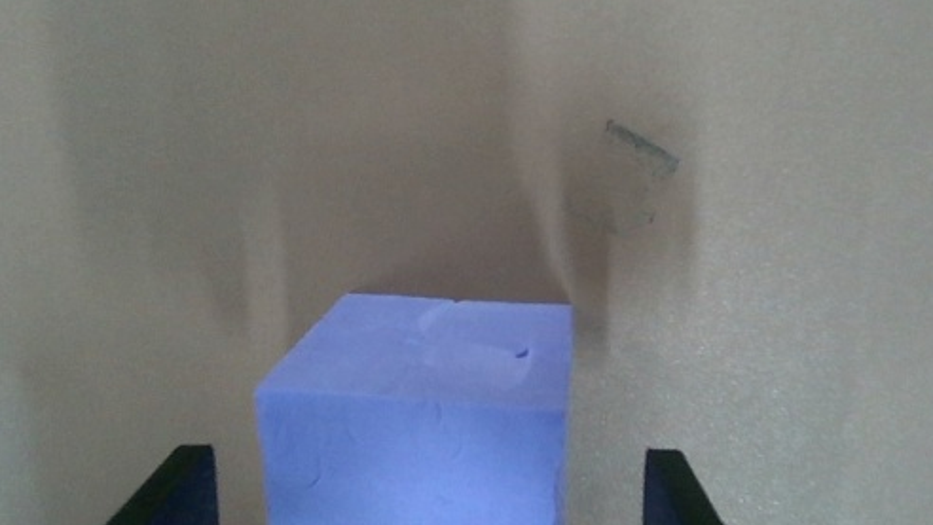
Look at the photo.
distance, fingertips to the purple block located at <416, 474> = 3.3 cm
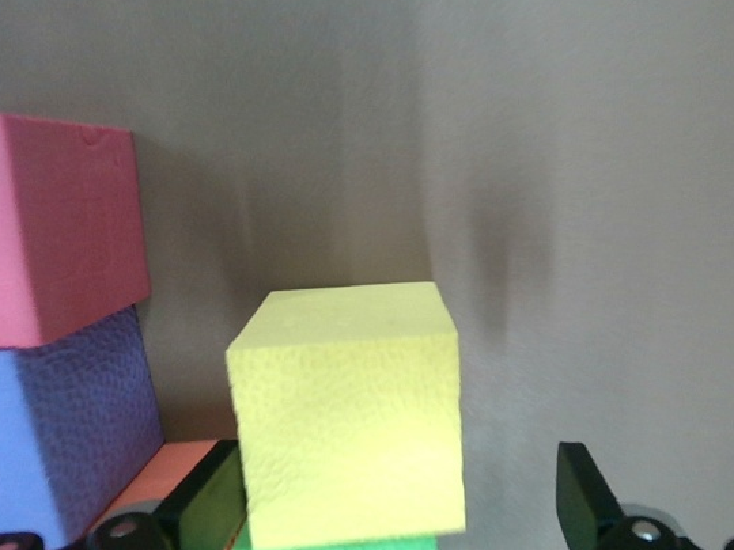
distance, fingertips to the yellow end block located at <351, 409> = 4.4 cm
